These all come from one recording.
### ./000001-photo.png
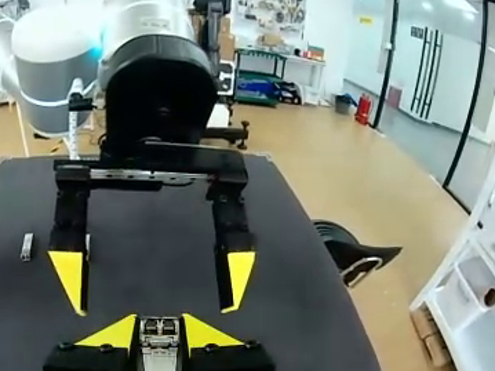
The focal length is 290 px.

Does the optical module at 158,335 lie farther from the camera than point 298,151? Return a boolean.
false
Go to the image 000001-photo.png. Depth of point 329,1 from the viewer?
Point 329,1 sits about 12.6 ft away.
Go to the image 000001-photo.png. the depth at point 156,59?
Maybe 0.5 ft.
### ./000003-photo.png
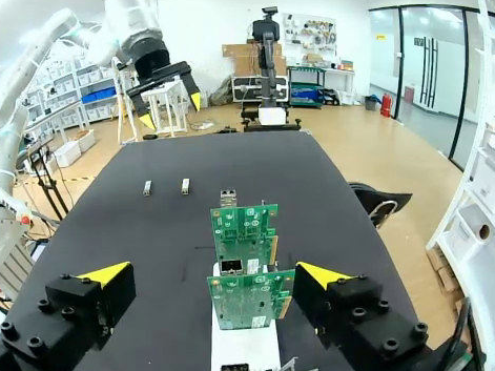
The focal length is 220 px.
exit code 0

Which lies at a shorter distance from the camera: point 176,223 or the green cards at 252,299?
The green cards at 252,299, by the look of it.
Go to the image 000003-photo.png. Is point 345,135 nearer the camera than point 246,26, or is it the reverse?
That's point 345,135.
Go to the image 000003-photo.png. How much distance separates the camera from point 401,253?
Approximately 3.8 ft.
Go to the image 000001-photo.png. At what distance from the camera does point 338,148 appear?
The depth is 10.0 ft.
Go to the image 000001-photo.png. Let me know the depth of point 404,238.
Roughly 6.2 ft from the viewpoint.
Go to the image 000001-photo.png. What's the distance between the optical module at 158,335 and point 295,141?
Somewhere around 9.7 ft.
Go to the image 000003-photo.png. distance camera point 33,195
5.9 ft from the camera.
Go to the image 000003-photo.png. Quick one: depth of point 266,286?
Looks like 0.5 ft.
